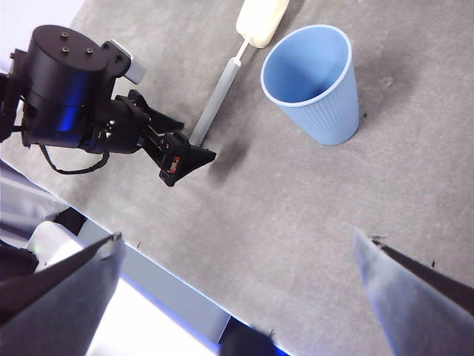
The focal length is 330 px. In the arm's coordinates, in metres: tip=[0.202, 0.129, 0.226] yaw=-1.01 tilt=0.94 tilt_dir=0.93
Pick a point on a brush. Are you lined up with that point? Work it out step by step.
Brush: at (218, 96)
Where the gripper would land, going straight down: (344, 306)
Offset right in the picture ≈ -0.133 m
Offset up in the picture ≈ 0.281 m
Picture right, in the arm's axes = (cos(yaw), sin(yaw)) = (cos(-1.01), sin(-1.01)) = (0.532, -0.847)
Picture up, in the arm's axes = (-sin(yaw), cos(yaw)) = (0.847, 0.532)
Move = offset right × picture right + offset up × picture up = -0.133 × (0.532, -0.847) + 0.281 × (0.847, 0.532) = (0.167, 0.262) m
Target = tip + move = (0.202, 0.129) + (0.167, 0.262) = (0.369, 0.391) m
Distance to move = √(0.167² + 0.262²) = 0.311 m
Lined up (within 0.02 m)? 0.311 ≥ 0.02, so no
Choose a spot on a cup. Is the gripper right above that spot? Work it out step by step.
Cup: at (311, 82)
Where the gripper would land, going straight down: (344, 306)
Offset right in the picture ≈ 0.004 m
Offset up in the picture ≈ 0.222 m
Picture right, in the arm's axes = (cos(yaw), sin(yaw)) = (cos(-1.01), sin(-1.01)) = (0.532, -0.847)
Picture up, in the arm's axes = (-sin(yaw), cos(yaw)) = (0.847, 0.532)
Move = offset right × picture right + offset up × picture up = 0.004 × (0.532, -0.847) + 0.222 × (0.847, 0.532) = (0.190, 0.115) m
Target = tip + move = (0.202, 0.129) + (0.190, 0.115) = (0.392, 0.244) m
Distance to move = √(0.190² + 0.115²) = 0.222 m
Lined up (within 0.02 m)? 0.222 ≥ 0.02, so no
